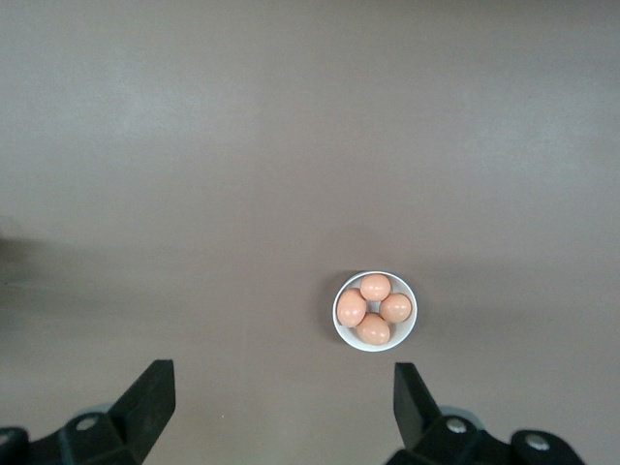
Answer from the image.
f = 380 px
Where in the image do you see a bowl, and how far from the camera (in mm)? Answer: <375, 311>, 549 mm
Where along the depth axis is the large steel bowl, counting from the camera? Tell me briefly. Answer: I can't spot any large steel bowl.
